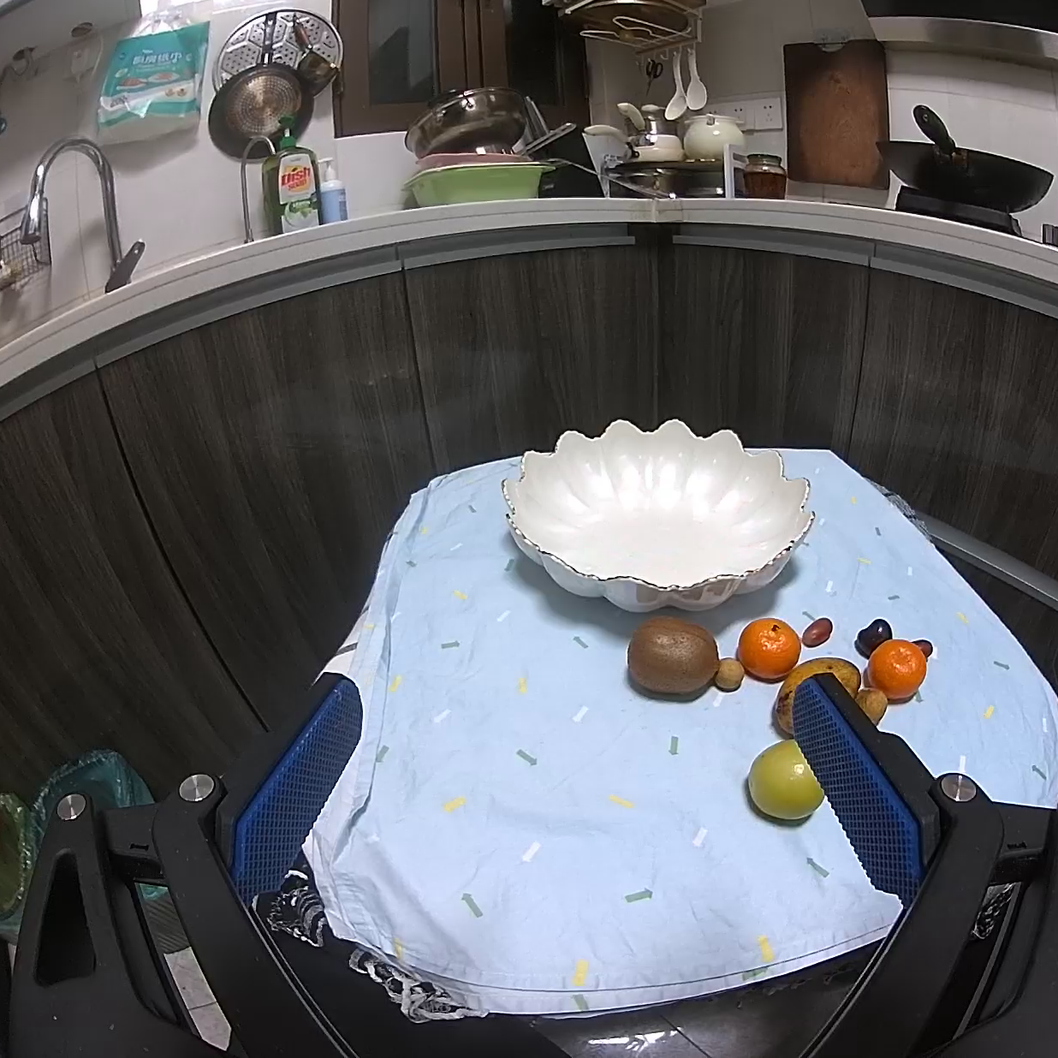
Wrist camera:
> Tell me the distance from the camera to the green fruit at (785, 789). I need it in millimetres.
242 millimeters
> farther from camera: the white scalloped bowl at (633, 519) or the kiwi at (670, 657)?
The white scalloped bowl
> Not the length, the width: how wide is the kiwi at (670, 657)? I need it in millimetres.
61 millimeters
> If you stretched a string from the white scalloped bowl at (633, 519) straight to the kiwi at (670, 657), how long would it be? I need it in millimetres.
227 millimeters
